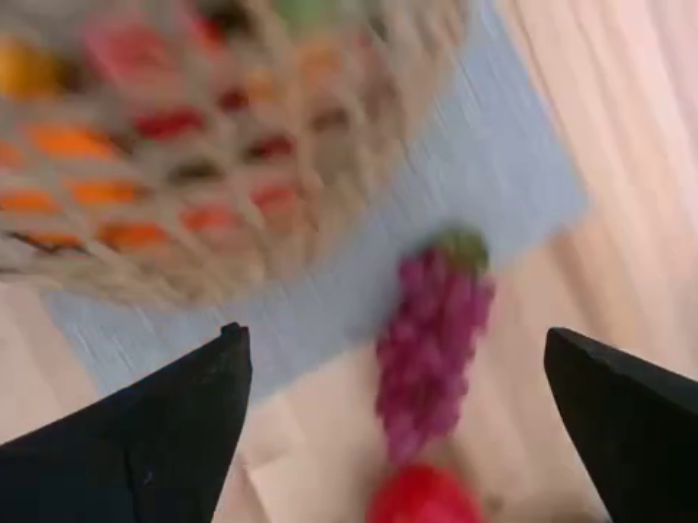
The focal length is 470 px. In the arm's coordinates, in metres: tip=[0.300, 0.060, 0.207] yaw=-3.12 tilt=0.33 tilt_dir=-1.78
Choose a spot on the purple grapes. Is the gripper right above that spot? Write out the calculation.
Purple grapes: pixel (431, 349)
Going straight down, the gripper lands at: (354, 281)
Gap right in the image: about 0.044 m
Gap up in the image: about -0.038 m
Image right, in the arm's axes = (cos(yaw), sin(yaw)) = (cos(-3.12), sin(-3.12)) = (-1.000, -0.022)
Image up, in the arm's axes = (-sin(yaw), cos(yaw)) = (0.022, -1.000)
Move = gap right * image right + gap up * image up = 0.044 * (-1.000, -0.022) + (-0.038) * (0.022, -1.000) = (-0.045, 0.037) m
New position = tip + move = (0.300, 0.060) + (-0.045, 0.037) = (0.255, 0.097) m
Length of the move = sqrt((-0.045)^2 + 0.037^2) = 0.058 m
Lined up (within 0.02 m)? 0.058 >= 0.02, so no
